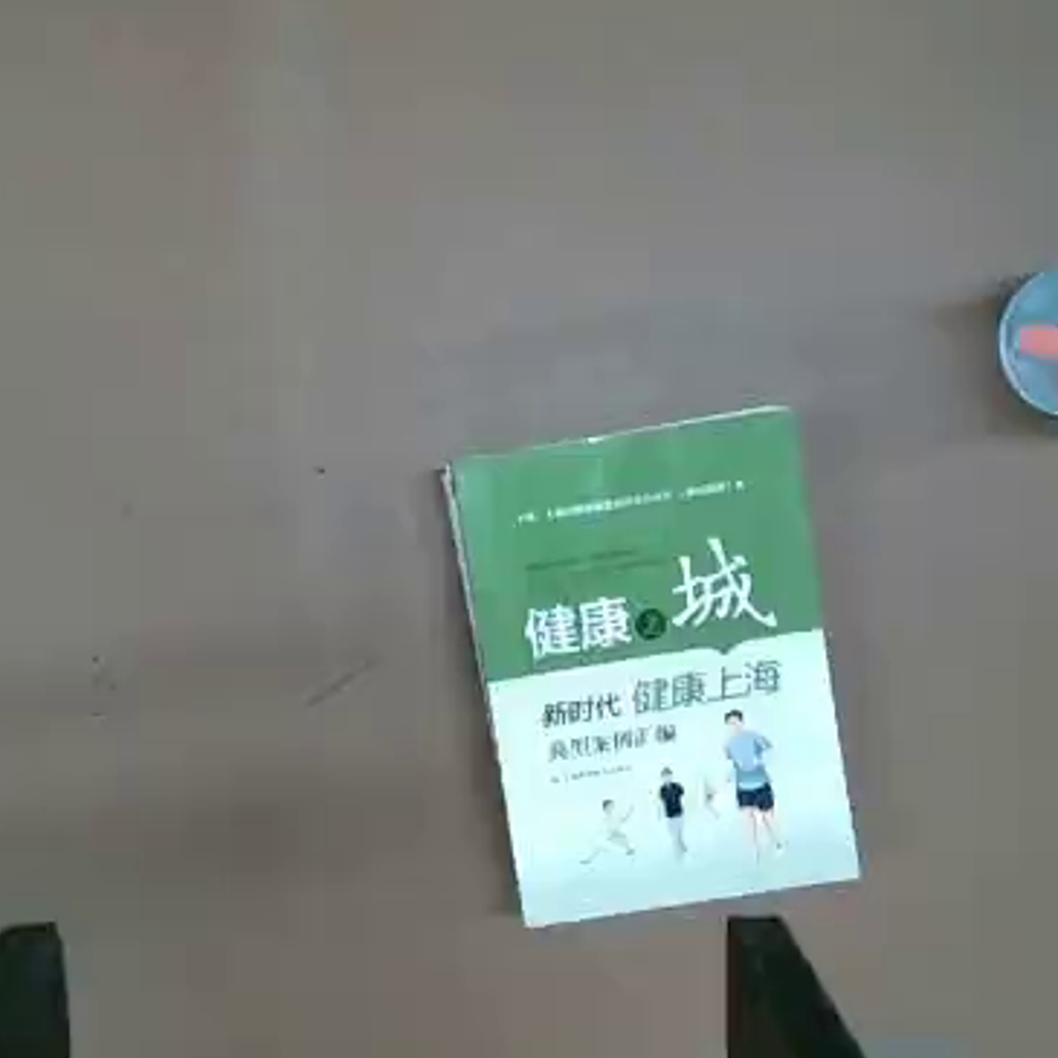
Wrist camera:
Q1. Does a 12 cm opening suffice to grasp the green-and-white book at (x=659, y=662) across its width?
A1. Nope

